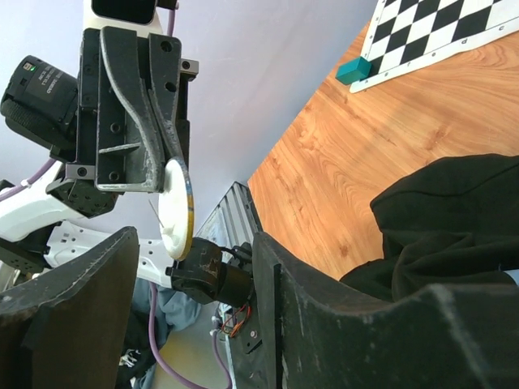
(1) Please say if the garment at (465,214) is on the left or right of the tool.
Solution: right
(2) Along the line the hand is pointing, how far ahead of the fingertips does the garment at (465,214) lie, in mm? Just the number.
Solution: 83
